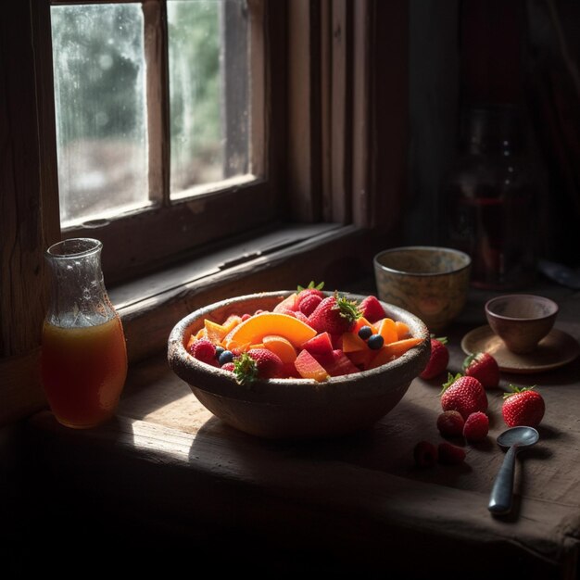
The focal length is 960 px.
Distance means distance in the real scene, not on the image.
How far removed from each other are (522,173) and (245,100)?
0.53m

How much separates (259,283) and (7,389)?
0.51 m

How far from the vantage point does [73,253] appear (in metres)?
1.17

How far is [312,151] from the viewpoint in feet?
5.88

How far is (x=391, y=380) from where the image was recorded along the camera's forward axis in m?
1.11

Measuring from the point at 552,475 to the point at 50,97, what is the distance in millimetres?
752

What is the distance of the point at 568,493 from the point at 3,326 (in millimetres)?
684

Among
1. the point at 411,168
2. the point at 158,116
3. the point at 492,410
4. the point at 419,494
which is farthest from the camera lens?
the point at 411,168

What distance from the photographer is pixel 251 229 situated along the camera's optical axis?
5.75 feet

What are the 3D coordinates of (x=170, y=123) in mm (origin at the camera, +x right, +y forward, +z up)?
(-194, 1542, 268)

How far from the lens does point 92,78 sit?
142 cm

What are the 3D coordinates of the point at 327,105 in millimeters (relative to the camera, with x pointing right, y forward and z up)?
(70, 1777, 344)

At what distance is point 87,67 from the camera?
1403 mm

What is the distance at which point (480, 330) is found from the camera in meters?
1.53

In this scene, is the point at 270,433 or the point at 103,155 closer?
the point at 270,433

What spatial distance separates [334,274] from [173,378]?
486 millimetres

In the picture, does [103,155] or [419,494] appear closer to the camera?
[419,494]

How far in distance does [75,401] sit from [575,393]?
677 mm

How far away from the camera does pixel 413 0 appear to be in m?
1.88

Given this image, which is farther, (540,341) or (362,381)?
(540,341)

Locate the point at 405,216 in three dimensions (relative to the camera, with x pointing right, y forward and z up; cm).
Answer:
(24, 195, 15)

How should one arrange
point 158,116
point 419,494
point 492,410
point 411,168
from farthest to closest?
point 411,168 > point 158,116 > point 492,410 > point 419,494

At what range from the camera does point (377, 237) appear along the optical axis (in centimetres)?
185
